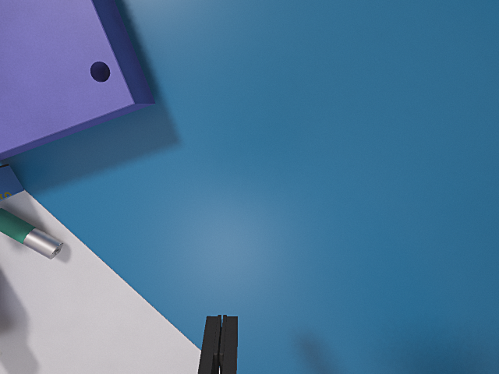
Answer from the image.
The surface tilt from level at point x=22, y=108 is 0 deg.
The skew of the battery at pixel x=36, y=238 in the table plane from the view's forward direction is 61 deg.
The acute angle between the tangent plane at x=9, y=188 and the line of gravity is 0 deg.
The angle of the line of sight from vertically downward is 14 deg.
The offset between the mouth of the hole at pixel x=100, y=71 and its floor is 2 centimeters.
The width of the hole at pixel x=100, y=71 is 1 centimeter.
